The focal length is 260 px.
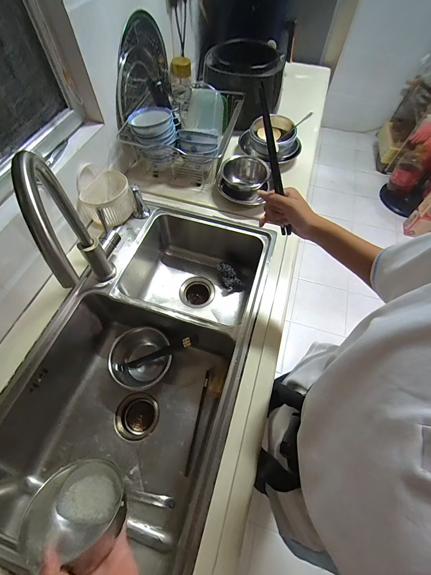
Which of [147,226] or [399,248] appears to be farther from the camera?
[147,226]

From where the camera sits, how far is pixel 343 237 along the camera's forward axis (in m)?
0.415

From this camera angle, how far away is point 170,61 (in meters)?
0.874

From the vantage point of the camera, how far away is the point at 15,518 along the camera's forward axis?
1.668ft

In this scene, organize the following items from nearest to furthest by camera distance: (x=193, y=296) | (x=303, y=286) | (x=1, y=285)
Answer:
(x=1, y=285)
(x=193, y=296)
(x=303, y=286)

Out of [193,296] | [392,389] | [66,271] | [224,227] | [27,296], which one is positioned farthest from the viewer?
[193,296]

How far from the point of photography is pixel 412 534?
0.156 meters

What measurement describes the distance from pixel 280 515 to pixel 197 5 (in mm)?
1528

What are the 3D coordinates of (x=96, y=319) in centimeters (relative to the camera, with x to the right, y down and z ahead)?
(-32.4, 8.8, 69.7)

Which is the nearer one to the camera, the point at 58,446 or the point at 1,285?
the point at 1,285

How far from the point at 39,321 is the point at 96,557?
0.428 m

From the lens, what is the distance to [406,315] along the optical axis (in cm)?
22.6

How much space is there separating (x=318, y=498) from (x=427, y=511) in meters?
0.124

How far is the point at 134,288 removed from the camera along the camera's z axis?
80.4 centimetres

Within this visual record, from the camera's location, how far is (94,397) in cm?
66.6

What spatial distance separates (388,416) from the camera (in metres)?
0.198

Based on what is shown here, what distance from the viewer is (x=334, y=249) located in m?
0.429

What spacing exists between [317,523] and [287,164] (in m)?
0.879

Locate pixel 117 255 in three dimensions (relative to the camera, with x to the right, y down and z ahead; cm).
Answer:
(-25.6, -8.3, 66.6)

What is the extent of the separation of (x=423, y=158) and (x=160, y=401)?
2.408 meters

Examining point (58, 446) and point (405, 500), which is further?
point (58, 446)

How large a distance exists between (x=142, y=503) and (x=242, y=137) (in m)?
1.062

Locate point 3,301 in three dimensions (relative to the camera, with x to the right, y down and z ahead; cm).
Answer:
(-43.6, 3.0, 52.7)
